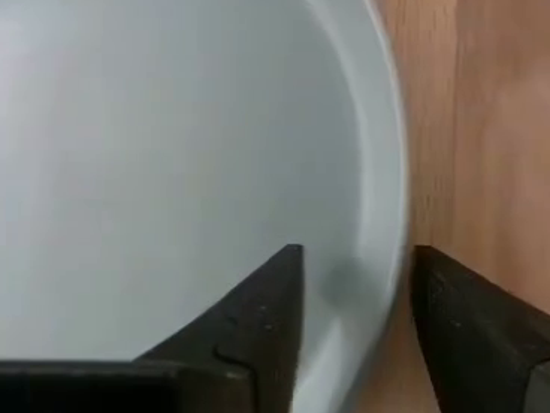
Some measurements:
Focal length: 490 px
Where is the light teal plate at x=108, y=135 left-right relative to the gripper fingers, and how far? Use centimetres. left 7.4
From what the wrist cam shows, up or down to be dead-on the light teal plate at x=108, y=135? up
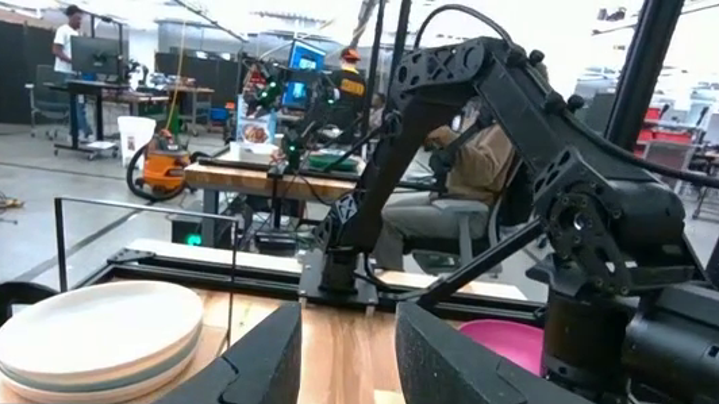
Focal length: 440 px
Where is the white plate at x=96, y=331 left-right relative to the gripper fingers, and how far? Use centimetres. left 22.5
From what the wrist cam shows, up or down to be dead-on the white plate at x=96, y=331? down
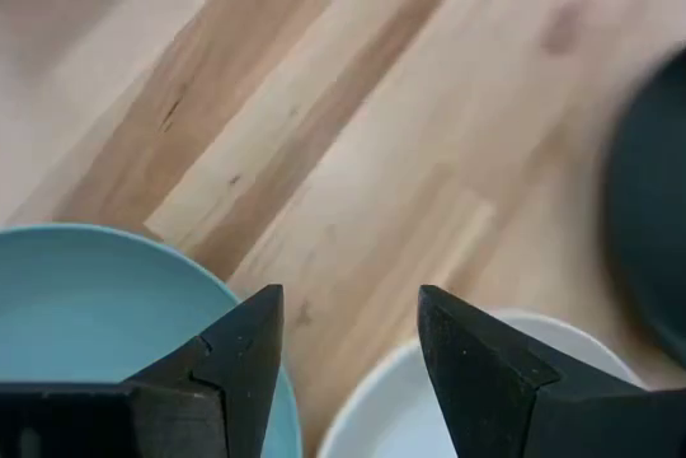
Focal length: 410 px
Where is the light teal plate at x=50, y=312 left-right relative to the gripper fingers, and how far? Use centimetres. left 12.5
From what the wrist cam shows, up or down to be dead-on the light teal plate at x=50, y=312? down
